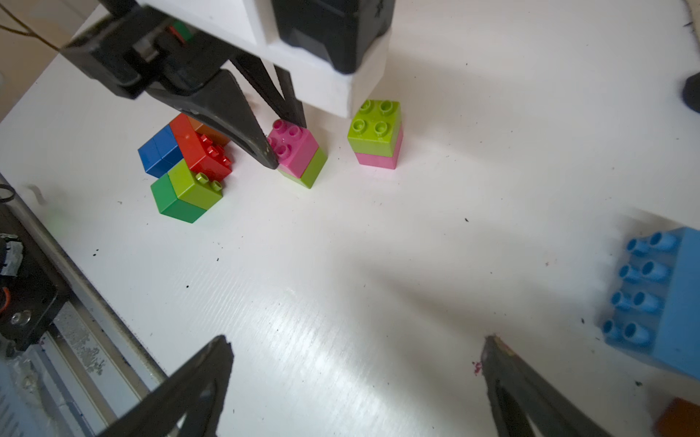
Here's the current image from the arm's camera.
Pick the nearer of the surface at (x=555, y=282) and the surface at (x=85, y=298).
Closer: the surface at (x=555, y=282)
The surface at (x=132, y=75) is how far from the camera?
It's roughly 11.0 cm from the lens.
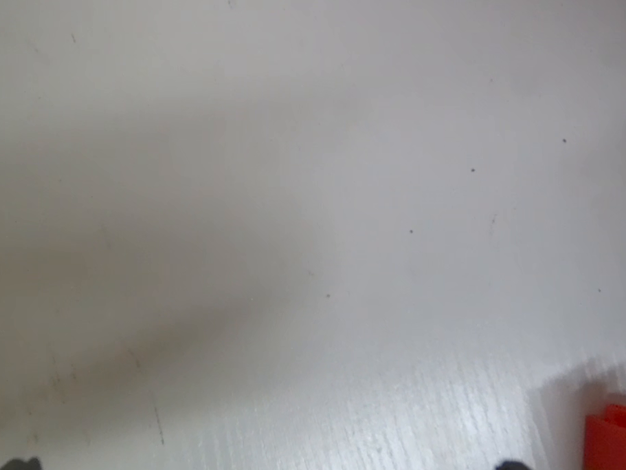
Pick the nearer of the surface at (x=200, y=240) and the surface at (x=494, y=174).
Closer: the surface at (x=200, y=240)
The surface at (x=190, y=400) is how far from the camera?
It's roughly 14.8 cm from the lens.
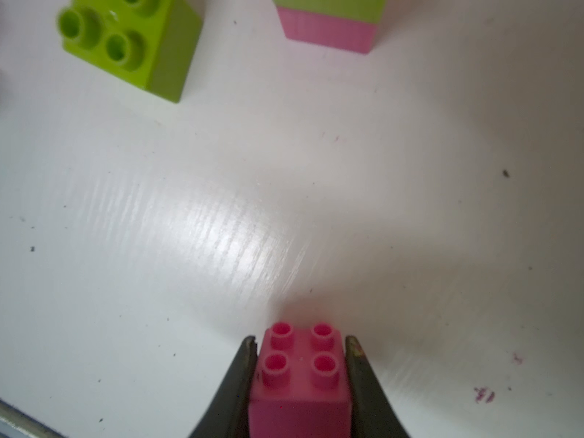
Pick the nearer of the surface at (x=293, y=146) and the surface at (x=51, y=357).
Closer: the surface at (x=293, y=146)
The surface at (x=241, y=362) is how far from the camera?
It's roughly 8.3 cm from the lens.
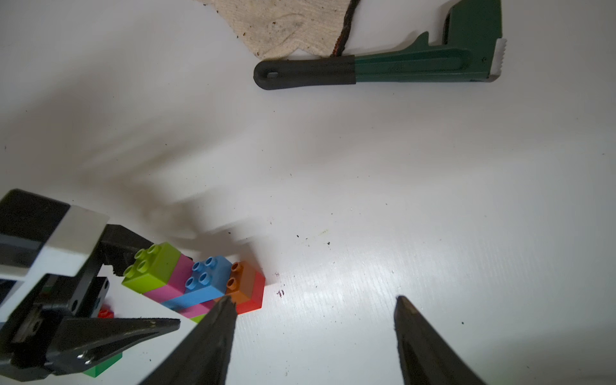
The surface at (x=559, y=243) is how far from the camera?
It's roughly 18.8 cm from the lens.
